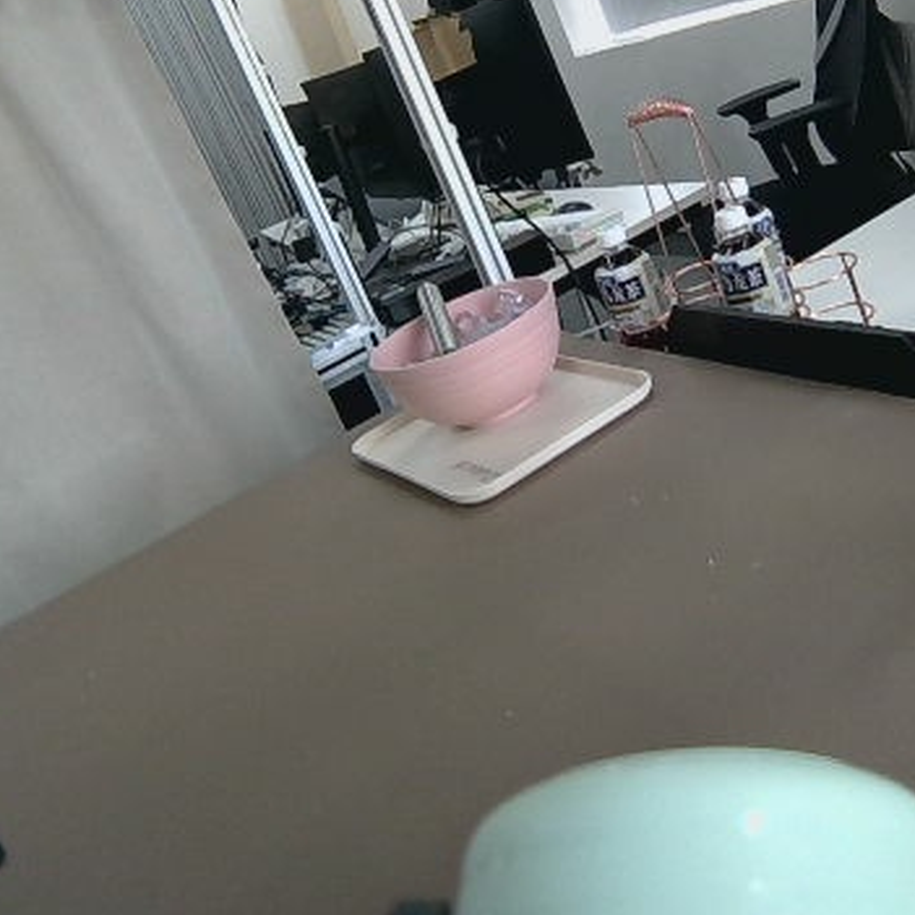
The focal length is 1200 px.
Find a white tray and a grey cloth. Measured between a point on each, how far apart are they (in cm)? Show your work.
White tray: at (465, 467), depth ≈ 109.7 cm
Grey cloth: at (37, 358), depth ≈ 171.1 cm
Offset across the image ≈ 68.1 cm
Depth offset = 171.1 - 109.7 = 61.4 cm
Straight-line distance = sqrt(offset across the image^2 + depth offset^2) = sqrt(68.1^2 + 61.4^2) = 91.7 cm
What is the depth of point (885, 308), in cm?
136.4
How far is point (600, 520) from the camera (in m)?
0.905
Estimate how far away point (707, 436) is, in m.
0.972
